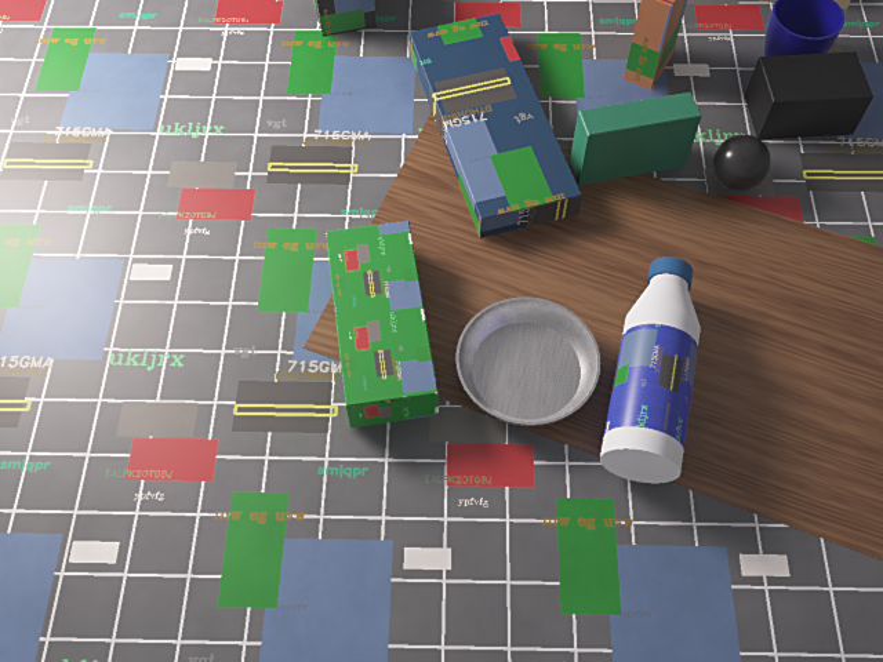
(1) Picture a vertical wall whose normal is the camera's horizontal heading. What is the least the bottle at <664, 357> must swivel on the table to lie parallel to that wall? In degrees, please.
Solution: 76°.
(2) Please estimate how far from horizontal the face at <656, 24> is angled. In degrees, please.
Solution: 90°.
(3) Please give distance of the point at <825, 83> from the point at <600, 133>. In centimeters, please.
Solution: 19.1 centimetres.
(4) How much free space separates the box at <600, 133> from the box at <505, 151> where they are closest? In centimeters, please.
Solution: 1.0 centimetres.
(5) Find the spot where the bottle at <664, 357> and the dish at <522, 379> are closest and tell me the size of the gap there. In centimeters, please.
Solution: 1.0 centimetres.
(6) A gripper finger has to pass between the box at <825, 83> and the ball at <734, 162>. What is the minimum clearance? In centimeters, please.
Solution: 2.7 centimetres.
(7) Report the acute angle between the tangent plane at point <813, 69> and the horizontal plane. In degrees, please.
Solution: 0°.
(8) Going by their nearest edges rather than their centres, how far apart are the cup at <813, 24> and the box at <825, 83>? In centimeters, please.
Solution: 0.8 centimetres.
